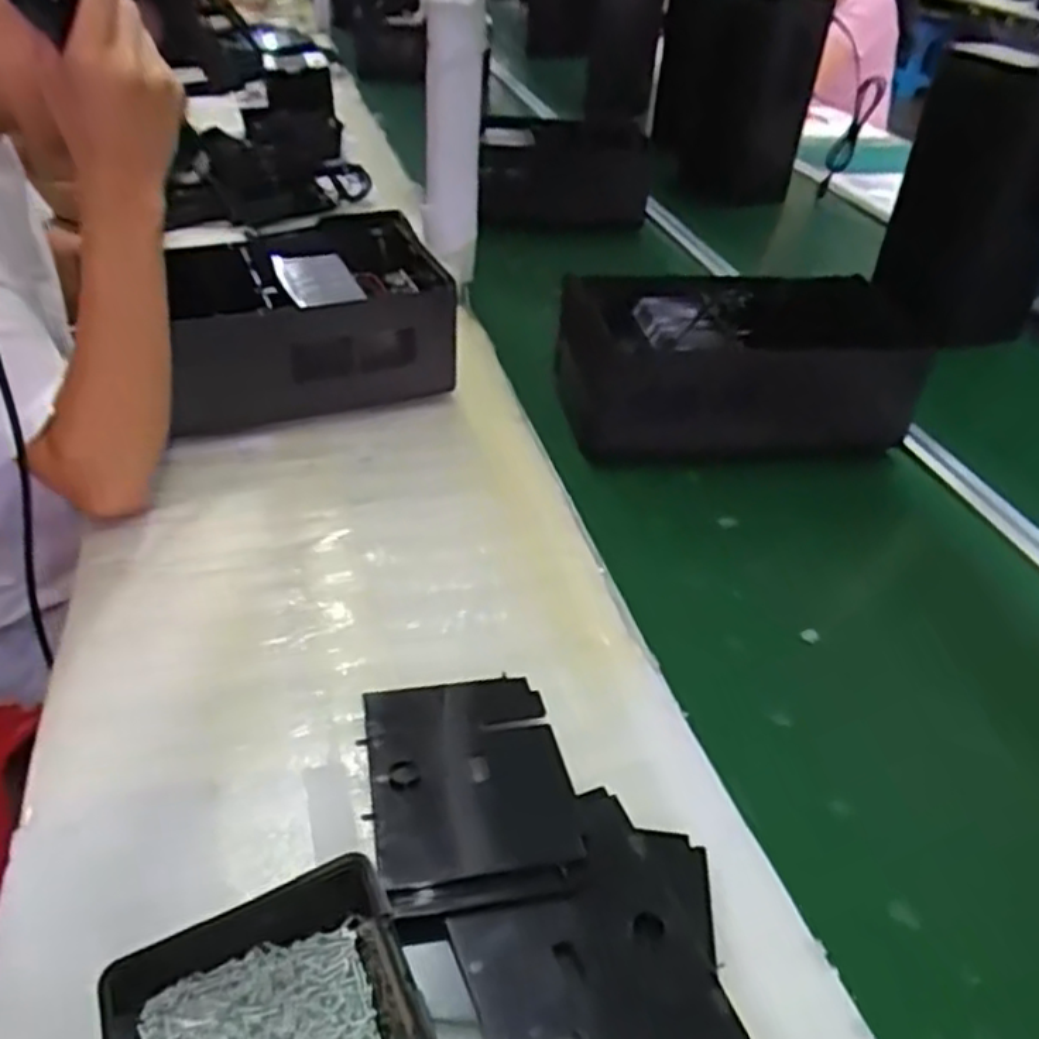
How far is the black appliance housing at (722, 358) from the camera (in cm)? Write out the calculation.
Endpoints: (555, 353), (936, 353)
Physical span ~ 41.8 cm
Apparent span = 936 - 555 = 381 px
Focal length ~ 890 px
Depth = focal length * physical span / apparent span = 890 * 41.8 / 381 = 97.6 cm
